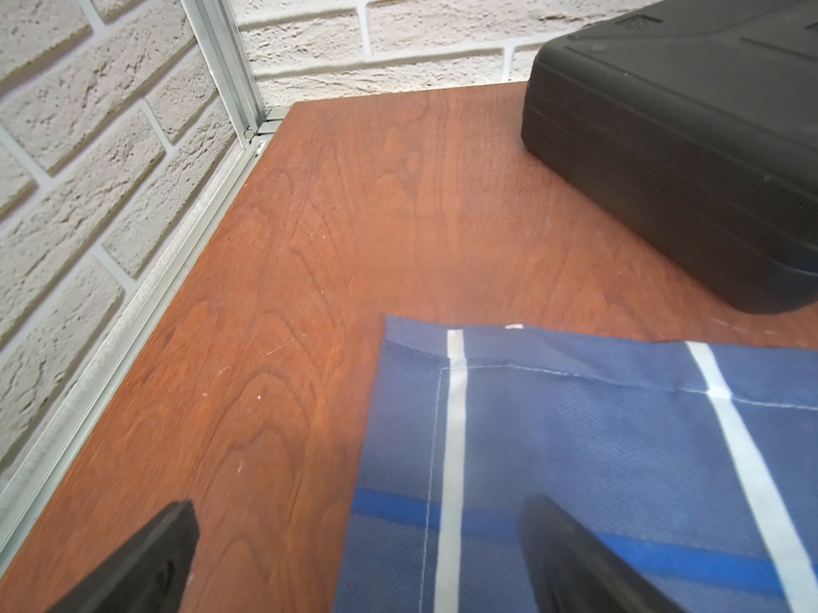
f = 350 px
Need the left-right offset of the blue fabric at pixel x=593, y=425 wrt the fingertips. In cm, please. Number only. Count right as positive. +9.8
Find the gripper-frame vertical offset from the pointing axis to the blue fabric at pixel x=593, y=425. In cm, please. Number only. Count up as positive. -2.1
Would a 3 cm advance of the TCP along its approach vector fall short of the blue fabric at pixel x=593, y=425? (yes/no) yes
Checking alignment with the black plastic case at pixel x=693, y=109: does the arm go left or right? right
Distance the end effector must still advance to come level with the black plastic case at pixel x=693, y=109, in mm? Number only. 117
